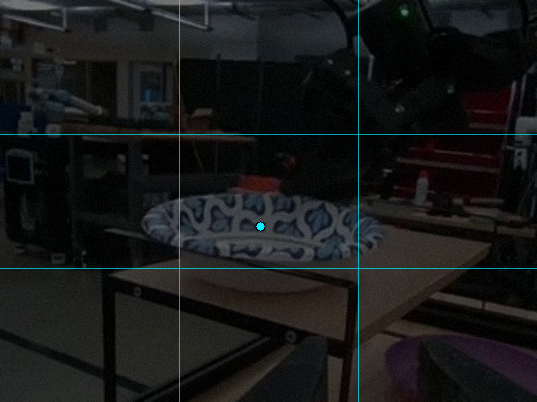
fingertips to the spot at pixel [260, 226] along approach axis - 37.3 cm
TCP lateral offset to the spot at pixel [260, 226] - Left 7.5 cm
